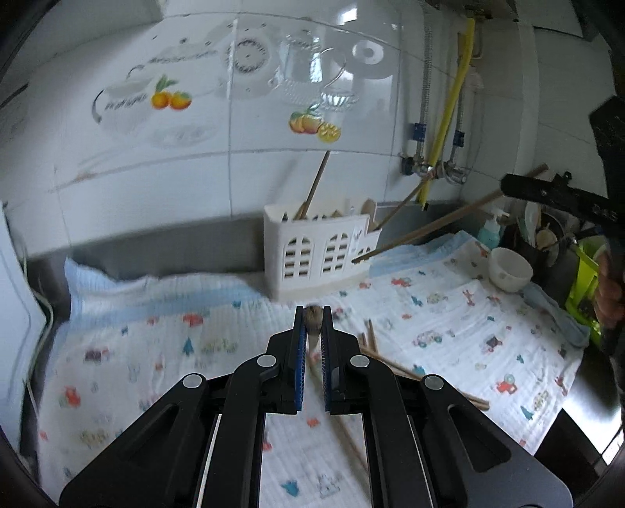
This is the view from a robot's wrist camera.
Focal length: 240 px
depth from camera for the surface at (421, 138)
43.6 centimetres

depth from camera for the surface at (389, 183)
50.6 centimetres

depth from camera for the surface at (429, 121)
46.5 centimetres

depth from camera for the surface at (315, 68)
32.1 centimetres

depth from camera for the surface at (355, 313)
36.5 centimetres

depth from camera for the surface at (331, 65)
32.8 centimetres

